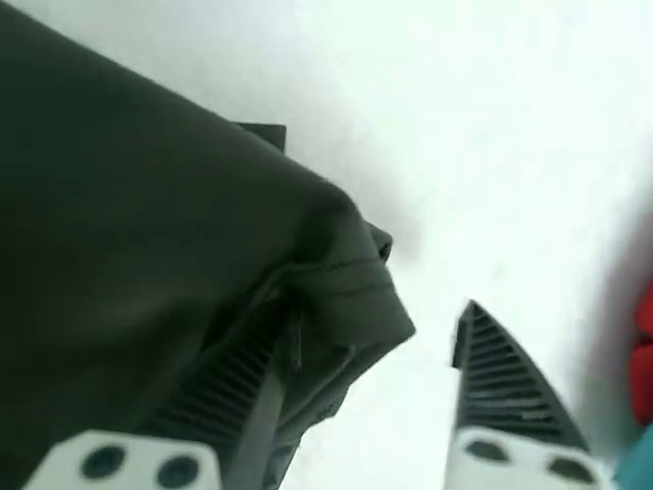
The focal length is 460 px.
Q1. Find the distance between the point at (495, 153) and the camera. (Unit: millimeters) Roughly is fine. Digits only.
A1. 135

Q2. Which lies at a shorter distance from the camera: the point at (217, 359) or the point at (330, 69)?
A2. point at (217, 359)

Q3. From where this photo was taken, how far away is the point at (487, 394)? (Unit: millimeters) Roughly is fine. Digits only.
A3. 90

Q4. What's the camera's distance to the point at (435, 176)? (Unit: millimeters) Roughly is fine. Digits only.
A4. 137

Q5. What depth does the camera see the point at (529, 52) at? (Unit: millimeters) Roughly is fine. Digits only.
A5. 129

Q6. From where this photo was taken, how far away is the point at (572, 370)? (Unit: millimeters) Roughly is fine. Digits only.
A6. 150

